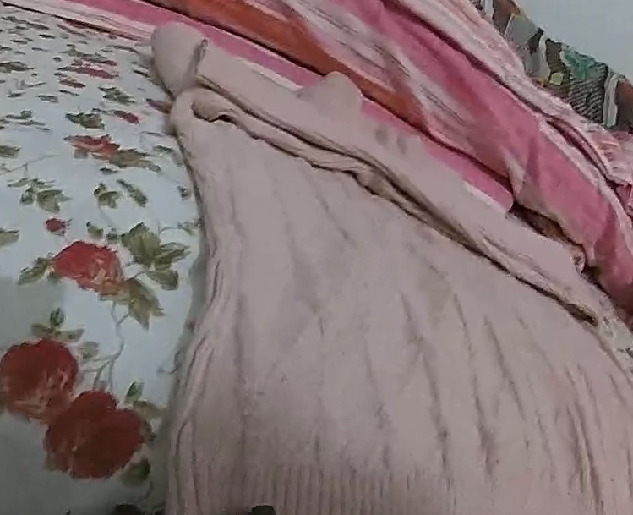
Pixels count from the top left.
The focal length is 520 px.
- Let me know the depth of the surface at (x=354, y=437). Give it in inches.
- 5.8in or so.
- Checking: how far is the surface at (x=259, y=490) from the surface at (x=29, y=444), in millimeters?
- I get 57mm.
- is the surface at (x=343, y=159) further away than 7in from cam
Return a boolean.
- true
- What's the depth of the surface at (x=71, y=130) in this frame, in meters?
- About 0.191m.
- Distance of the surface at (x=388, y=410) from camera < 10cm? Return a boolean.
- false
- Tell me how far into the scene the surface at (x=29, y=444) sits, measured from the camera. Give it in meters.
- About 0.097m from the camera.
